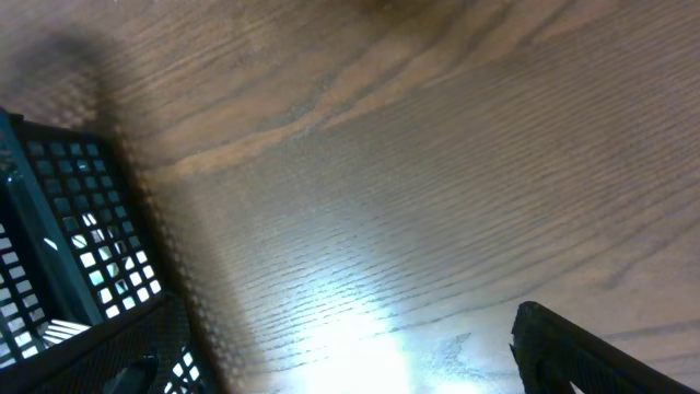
Is the black basket at (81,266) still farther away than 19 centimetres along the line the tool tip is pointing? (yes/no)
no
How far is the black basket at (81,266) displaced sideways from the gripper fingers? [cm]
left 15.5 centimetres
